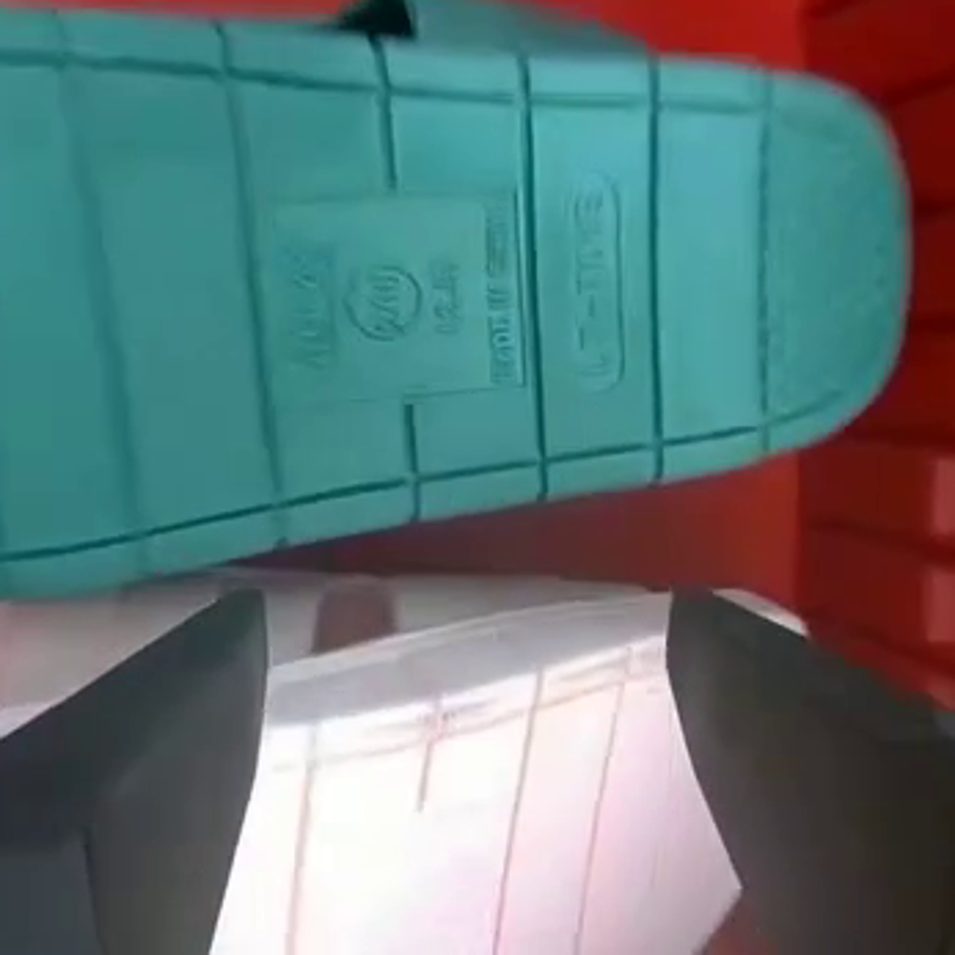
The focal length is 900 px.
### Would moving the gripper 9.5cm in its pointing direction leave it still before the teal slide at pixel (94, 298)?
Nope.

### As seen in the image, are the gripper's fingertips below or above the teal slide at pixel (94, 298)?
Below.

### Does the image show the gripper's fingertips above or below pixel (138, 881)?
Above.

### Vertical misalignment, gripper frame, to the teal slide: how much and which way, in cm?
2.9cm up.

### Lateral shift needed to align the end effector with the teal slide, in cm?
6.2cm to the left.

